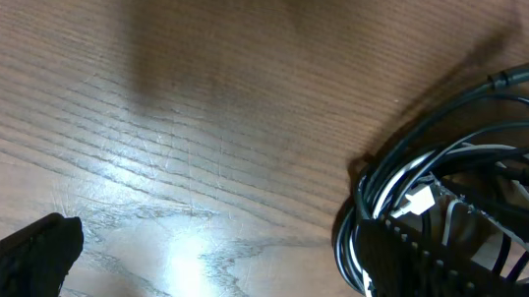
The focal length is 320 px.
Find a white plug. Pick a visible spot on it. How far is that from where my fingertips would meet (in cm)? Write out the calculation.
Where the fingertips would meet: at (218, 233), depth ≈ 9.5 cm
White plug: at (421, 199), depth ≈ 18.9 cm
Forward = object depth − fingertip depth = 18.9 − 9.5 = 9.4 cm
Right of the fingertips ≈ 12.0 cm
Down from the fingertips ≈ 1.3 cm
Total distance = √(forward² + right² + down²) = √(9.4² + 12.0² + 1.3²) = 15.3 cm
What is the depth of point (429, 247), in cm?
7.2
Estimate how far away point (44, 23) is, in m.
0.17
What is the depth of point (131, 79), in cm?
17.8
